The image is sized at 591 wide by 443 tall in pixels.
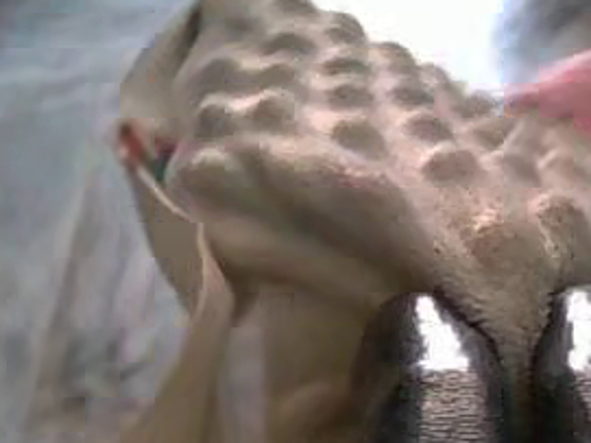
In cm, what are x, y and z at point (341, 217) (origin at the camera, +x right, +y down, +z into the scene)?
(0.6, 0.0, 10.9)

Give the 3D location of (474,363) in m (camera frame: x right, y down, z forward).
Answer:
(0.015, 0.012, 0.075)

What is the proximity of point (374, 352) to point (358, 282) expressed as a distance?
0.020 meters

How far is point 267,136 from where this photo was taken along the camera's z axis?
0.136 m

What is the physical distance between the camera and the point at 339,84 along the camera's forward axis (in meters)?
0.146

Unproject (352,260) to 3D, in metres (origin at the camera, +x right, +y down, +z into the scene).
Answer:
(0.007, 0.005, 0.107)

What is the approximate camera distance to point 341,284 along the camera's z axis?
0.108 metres

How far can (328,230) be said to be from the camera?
0.111m

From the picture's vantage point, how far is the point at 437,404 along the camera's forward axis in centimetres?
6.9

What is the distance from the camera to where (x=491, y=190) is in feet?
0.371

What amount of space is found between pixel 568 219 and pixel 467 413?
47 mm

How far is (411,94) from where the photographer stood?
14.6 centimetres

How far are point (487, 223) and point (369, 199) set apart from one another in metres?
0.015

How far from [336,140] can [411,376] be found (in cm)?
6.1

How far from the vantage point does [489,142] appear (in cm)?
13.3

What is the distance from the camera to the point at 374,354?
0.086 metres
